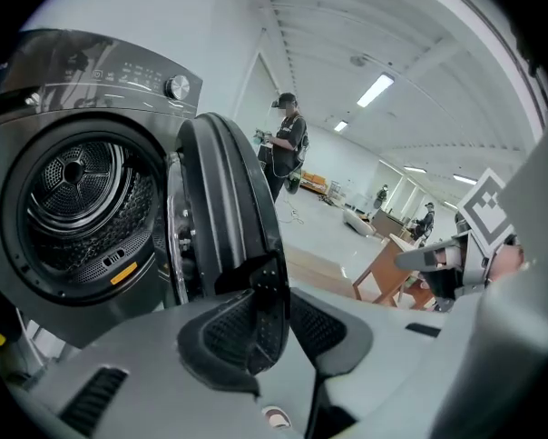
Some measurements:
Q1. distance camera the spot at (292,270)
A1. 107.4 cm.

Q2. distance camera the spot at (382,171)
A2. 479.1 cm.

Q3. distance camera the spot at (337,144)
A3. 490.6 cm.

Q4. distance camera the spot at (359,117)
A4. 295.7 cm.

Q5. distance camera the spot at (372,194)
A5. 522.5 cm.

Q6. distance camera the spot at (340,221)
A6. 348.7 cm.

